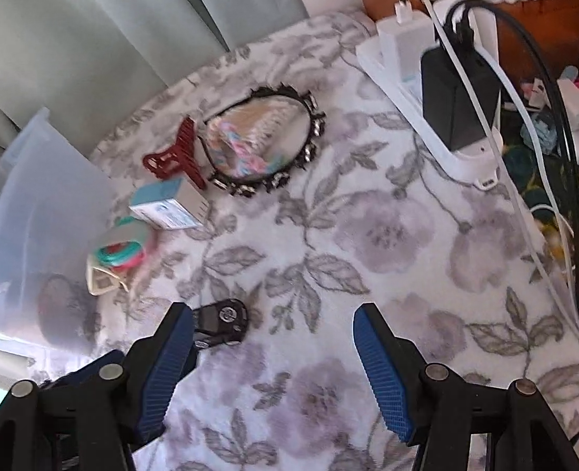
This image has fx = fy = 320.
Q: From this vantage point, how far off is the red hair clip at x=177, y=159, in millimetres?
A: 338 millimetres
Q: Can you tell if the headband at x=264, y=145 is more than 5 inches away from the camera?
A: Yes
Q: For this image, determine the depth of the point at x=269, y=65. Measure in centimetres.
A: 38.3 centimetres
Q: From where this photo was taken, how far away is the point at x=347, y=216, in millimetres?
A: 243 millimetres
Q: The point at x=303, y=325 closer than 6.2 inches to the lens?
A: No
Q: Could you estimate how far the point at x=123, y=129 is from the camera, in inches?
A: 19.0 inches
